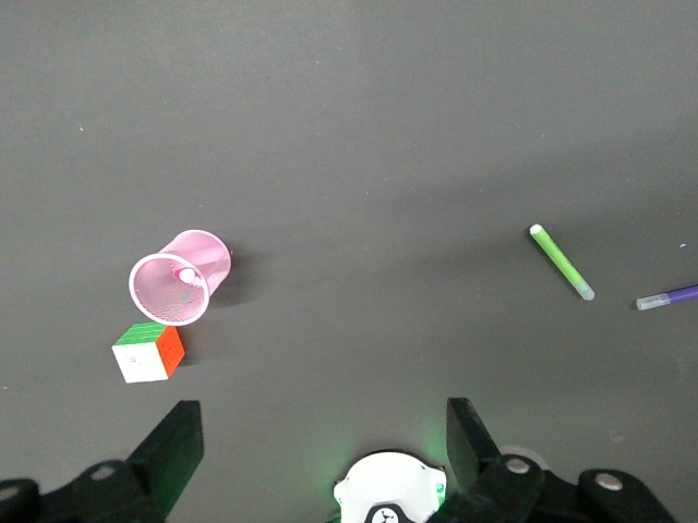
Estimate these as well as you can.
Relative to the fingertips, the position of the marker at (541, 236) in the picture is higher.
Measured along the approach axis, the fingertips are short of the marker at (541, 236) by 36.1 centimeters.
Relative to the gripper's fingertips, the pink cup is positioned 21.6 centimeters left, 0.9 centimeters up and 36.8 centimeters forward.
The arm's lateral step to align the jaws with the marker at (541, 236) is 24.2 centimeters right.
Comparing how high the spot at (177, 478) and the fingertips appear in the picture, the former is lower.
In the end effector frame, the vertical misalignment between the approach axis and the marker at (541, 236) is 6.7 centimeters up.
